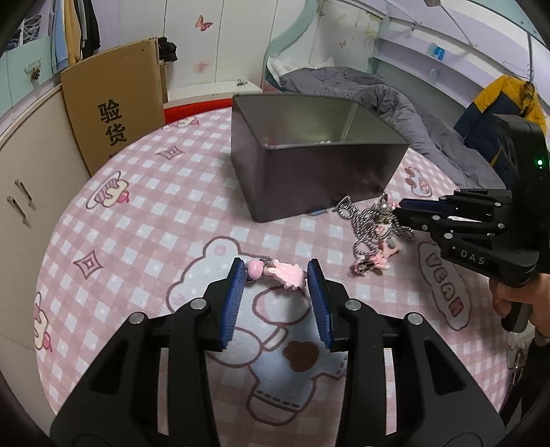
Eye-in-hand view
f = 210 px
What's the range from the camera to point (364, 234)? 7 inches
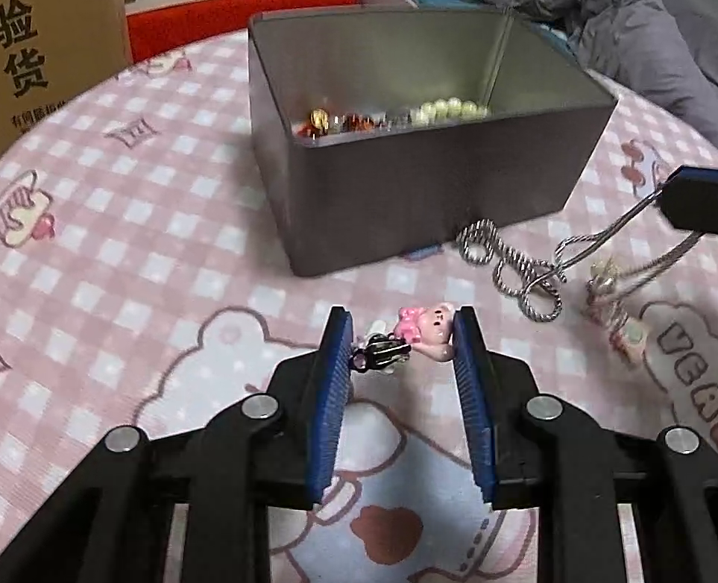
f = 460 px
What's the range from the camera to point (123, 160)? 8 inches
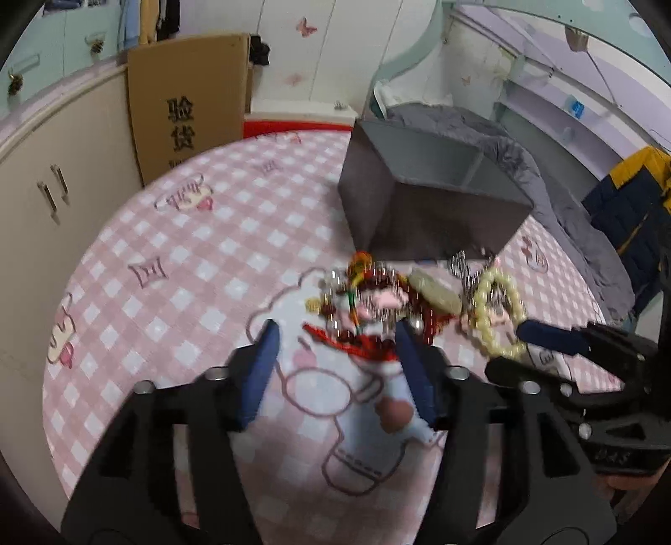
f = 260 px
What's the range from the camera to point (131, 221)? 6 inches
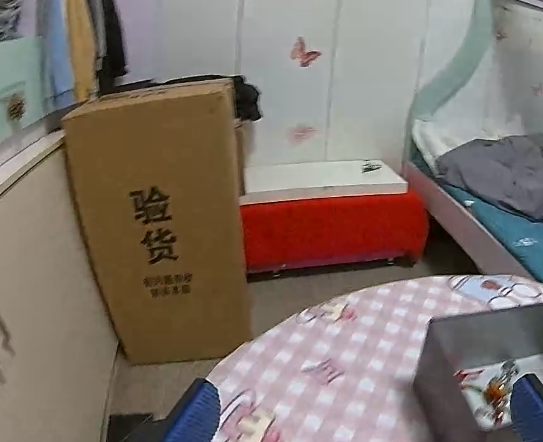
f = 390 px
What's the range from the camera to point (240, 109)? 53 inches
